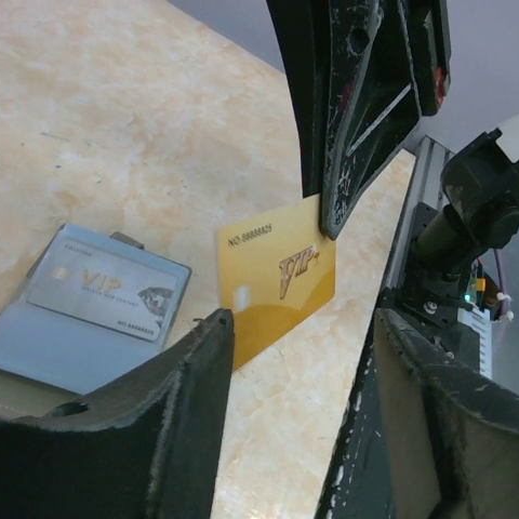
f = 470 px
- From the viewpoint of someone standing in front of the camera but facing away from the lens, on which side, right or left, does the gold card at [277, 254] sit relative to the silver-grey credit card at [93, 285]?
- right
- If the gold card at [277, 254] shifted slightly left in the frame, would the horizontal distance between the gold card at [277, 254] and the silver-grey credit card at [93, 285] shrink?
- yes
